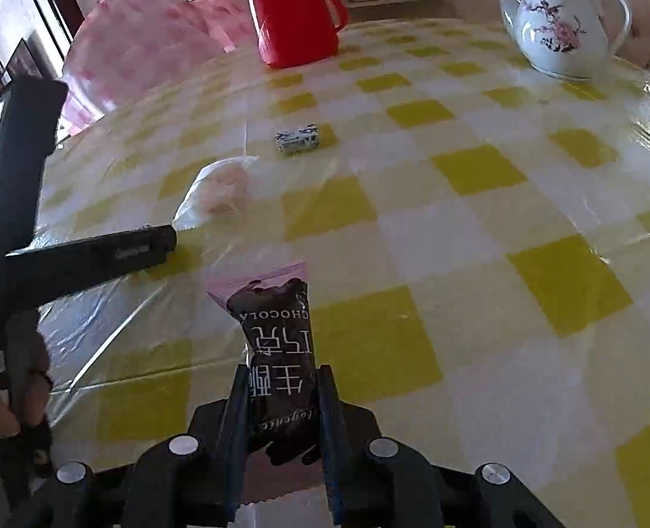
[request] Where along the depth axis is point (258, 163), counting from the camera? (in m)
[reply] 0.303 meters
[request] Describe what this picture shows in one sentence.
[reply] A black gripper holds a dark wrapped snack over a table with a yellow and white checked cover, with a few small wrapped items, a red container and a white floral pot further back.
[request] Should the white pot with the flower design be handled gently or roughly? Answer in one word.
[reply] Gently
